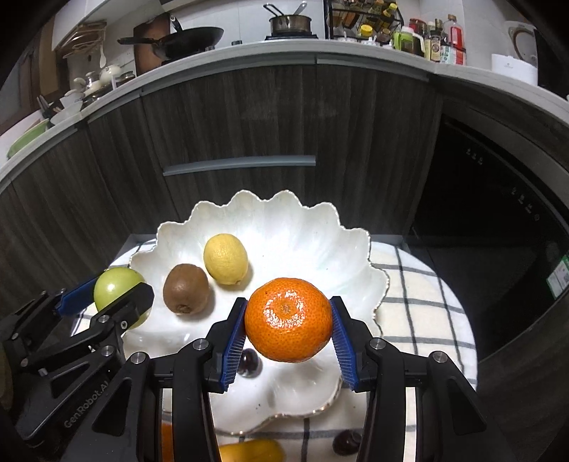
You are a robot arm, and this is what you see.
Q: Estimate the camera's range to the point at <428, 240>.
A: 67.0 cm.
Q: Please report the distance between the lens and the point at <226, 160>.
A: 70.7 cm.
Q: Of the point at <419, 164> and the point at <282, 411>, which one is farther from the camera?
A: The point at <419, 164>.
